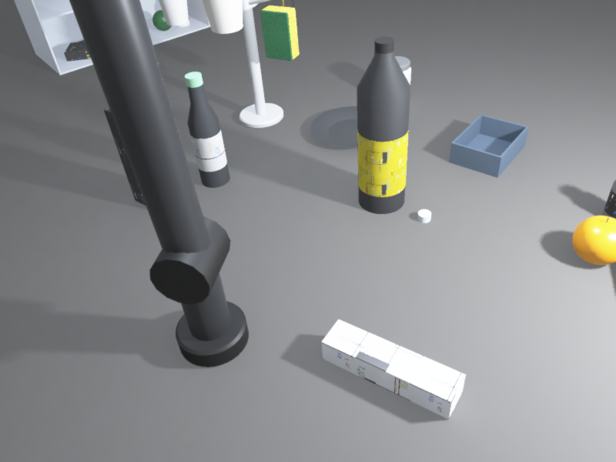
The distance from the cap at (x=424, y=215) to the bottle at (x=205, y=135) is 43.9 cm.
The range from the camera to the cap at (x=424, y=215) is 97.5 cm.
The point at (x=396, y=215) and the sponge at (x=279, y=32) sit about 45.7 cm from each other.
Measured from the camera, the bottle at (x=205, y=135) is 103.8 cm away.
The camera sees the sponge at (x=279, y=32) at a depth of 111.8 cm.
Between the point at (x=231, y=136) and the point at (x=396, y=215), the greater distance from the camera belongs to the point at (x=231, y=136).
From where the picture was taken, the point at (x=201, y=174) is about 110.6 cm away.
